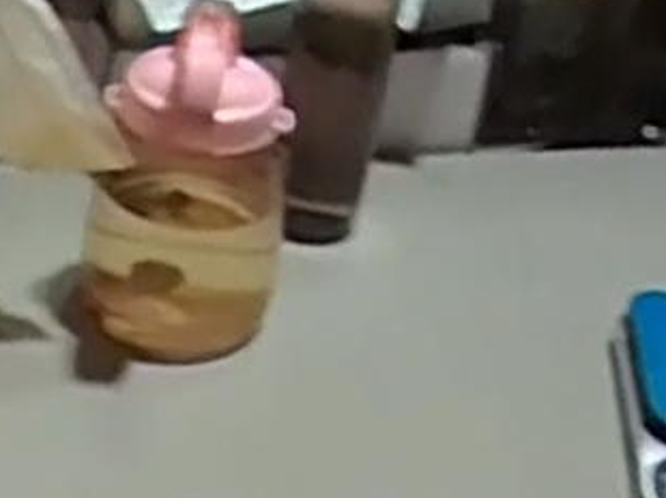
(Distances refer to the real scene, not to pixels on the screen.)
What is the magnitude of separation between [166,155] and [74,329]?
0.144 metres

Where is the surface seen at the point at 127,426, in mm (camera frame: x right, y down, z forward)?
(-114, 99, 888)

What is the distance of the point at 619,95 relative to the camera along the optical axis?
1.370 meters

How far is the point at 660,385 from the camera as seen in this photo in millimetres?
977

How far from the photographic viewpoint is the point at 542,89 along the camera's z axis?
4.592ft

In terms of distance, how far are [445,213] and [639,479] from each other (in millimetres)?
304

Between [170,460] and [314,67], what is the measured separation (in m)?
0.305

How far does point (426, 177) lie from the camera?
1.202 meters

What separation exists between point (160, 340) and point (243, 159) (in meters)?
0.126

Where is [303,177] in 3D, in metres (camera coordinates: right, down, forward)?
(-0.020, -0.049, 1.089)

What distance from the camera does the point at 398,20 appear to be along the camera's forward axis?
1.073m

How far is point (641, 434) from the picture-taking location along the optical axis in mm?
951

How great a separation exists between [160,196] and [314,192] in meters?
0.134

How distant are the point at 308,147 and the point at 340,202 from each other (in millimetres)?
45

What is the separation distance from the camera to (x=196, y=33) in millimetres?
885

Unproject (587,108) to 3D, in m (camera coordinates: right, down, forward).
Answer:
(0.216, -0.120, 1.381)

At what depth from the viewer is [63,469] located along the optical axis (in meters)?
0.852

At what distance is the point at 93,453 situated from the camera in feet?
2.836
